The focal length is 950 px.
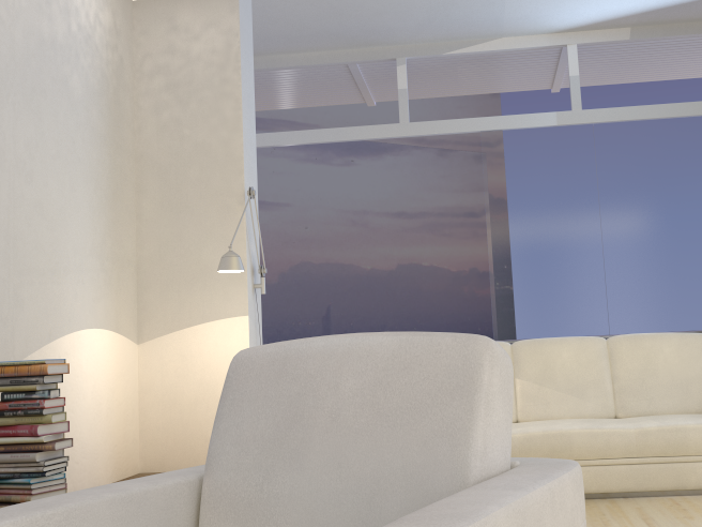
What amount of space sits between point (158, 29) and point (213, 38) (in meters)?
0.37

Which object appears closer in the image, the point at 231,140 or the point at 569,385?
the point at 569,385

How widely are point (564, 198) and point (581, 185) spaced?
188 mm

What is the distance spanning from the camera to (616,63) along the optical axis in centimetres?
909

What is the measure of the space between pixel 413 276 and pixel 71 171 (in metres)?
9.67

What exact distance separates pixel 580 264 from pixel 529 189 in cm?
80

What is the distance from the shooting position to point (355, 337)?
2015 millimetres

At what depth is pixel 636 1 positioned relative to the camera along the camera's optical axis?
766cm

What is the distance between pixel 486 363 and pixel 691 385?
406cm

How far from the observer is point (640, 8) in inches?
308

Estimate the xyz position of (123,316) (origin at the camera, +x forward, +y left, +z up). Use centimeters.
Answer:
(579, 137, -32)

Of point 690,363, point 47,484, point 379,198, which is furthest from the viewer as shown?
point 379,198

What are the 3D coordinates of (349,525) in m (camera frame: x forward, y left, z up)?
(1.83, 0.00, -0.50)

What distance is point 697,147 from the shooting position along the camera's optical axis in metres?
8.15

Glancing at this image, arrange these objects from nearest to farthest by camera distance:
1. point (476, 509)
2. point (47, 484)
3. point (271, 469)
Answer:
point (476, 509)
point (271, 469)
point (47, 484)

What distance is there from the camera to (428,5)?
299 inches

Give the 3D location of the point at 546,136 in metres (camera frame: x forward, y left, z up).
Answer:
(8.35, -1.74, 1.13)

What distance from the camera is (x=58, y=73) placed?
5053 millimetres

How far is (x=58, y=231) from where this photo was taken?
4.96 meters

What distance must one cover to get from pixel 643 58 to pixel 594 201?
1.73 meters

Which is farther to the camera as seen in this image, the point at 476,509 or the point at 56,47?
the point at 56,47

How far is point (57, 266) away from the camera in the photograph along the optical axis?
4.93 meters

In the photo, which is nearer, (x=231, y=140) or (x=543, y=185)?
(x=231, y=140)
